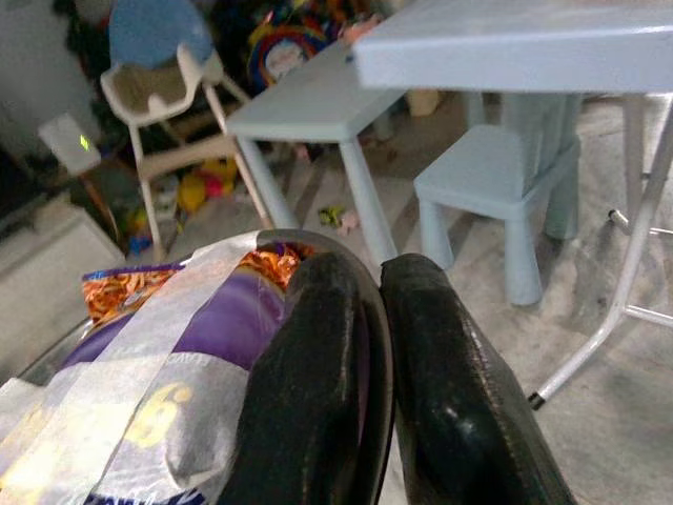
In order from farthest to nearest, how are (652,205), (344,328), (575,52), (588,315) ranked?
(588,315) → (652,205) → (575,52) → (344,328)

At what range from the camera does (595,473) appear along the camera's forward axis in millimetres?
724

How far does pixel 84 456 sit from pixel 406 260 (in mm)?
80

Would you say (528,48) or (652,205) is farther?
(652,205)

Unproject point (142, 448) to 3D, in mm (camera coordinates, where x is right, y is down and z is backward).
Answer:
(-39, 40, -85)

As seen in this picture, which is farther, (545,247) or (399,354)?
(545,247)

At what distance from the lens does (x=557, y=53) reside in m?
0.297

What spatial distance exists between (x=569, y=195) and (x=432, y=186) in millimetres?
328

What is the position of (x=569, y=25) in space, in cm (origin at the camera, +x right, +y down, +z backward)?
(16.3, -15.6, -29.8)

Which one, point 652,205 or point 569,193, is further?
point 569,193

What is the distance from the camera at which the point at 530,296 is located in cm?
95.8

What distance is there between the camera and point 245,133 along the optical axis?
1.228 metres

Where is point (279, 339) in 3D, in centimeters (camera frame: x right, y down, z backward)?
(-0.9, 1.4, -6.6)

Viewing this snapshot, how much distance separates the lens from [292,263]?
0.131m

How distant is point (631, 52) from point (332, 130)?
778mm

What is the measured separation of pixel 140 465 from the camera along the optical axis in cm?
8.3

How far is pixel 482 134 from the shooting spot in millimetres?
1054

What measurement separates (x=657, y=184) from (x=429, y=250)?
52.4cm

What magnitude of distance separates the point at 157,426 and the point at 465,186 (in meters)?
0.915

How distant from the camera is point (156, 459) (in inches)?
3.23

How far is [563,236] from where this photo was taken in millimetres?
1082

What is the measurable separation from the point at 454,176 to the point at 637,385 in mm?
542

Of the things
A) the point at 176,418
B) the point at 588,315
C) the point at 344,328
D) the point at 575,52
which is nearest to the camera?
the point at 344,328
